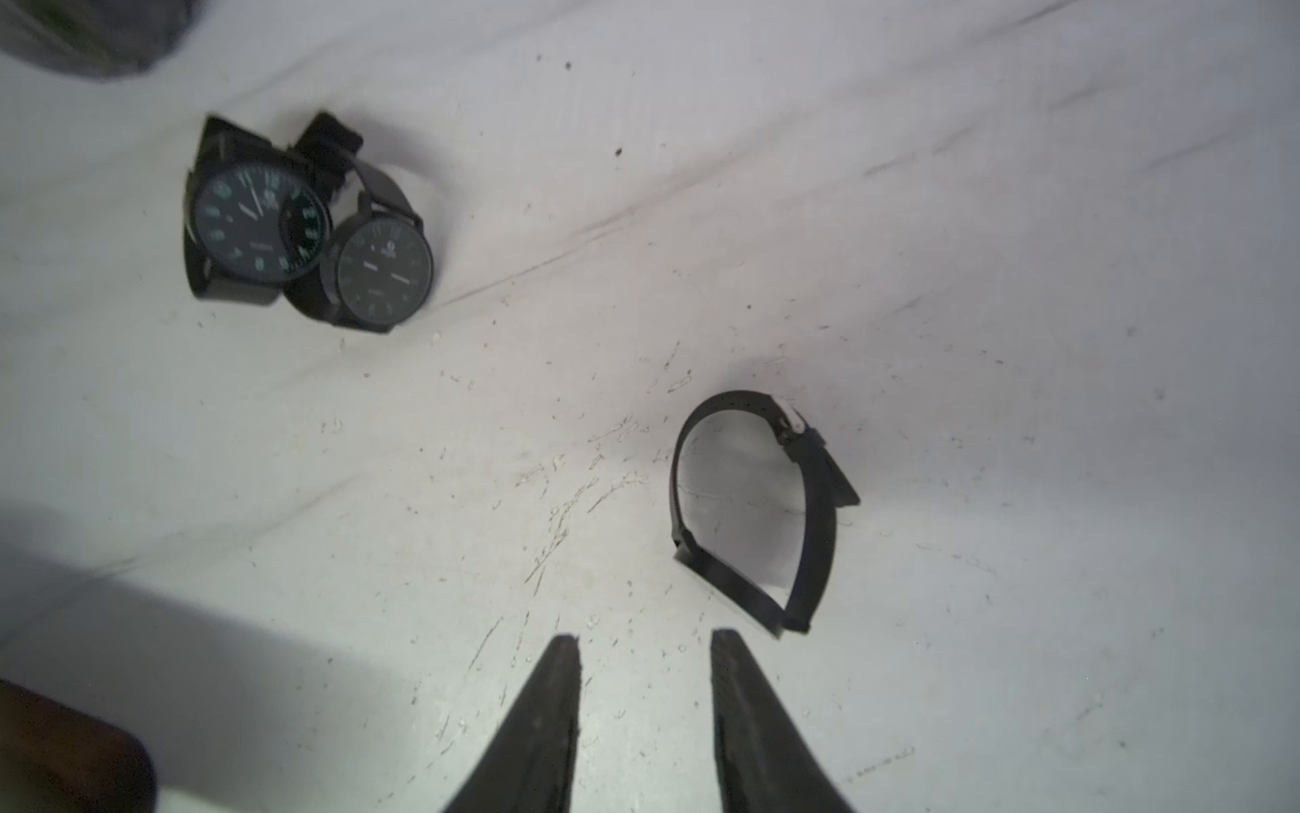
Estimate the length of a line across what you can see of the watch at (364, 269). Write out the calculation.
Actual size ≈ 5.5 cm
Endpoints: (345, 326), (395, 183)
Size in pixels = √((395 − 345)² + (326 − 183)²) = 151 px
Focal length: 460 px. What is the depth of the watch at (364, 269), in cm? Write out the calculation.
Distance = focal length × actual size / size in pixels = 460 × 5.5 / 151 = 16.8 cm
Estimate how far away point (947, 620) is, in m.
0.166
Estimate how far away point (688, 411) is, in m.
0.180
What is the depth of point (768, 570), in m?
0.173
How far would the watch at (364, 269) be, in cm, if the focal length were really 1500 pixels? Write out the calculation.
Distance = focal length × actual size / size in pixels = 1500 × 5.5 / 151 = 54.6 cm
